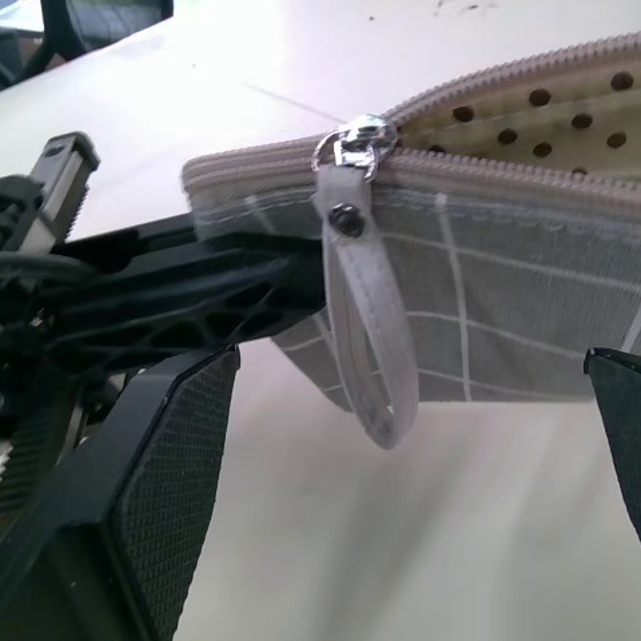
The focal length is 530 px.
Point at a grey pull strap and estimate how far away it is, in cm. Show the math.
Location: (371, 335)
Opposite edges: (329, 311), (401, 299)
Apparent size = sqrt((401 - 329)**2 + (311 - 299)**2) = 73 px
True size ~ 1.6 cm
Distance from the camera = focal length * true size / apparent size = 530 * 1.6 / 73 = 11.6 cm
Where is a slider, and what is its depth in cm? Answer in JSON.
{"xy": [354, 146], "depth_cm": 9.9}
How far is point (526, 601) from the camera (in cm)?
15.4
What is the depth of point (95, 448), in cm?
6.4
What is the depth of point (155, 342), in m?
0.12
